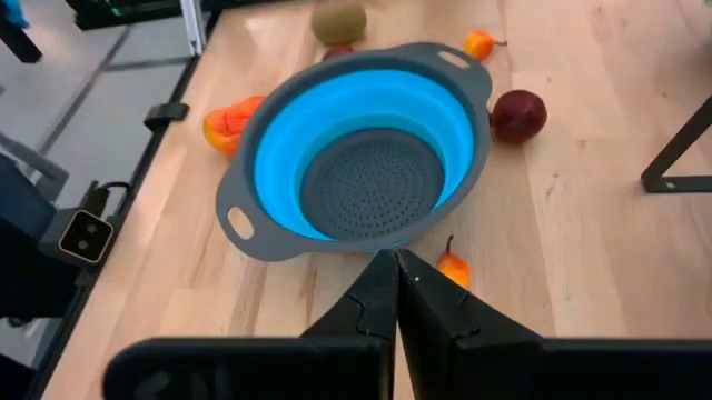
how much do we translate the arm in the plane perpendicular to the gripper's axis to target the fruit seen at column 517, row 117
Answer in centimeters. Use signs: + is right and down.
(13.2, -1.5)

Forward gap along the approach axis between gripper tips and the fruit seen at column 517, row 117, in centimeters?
23.3

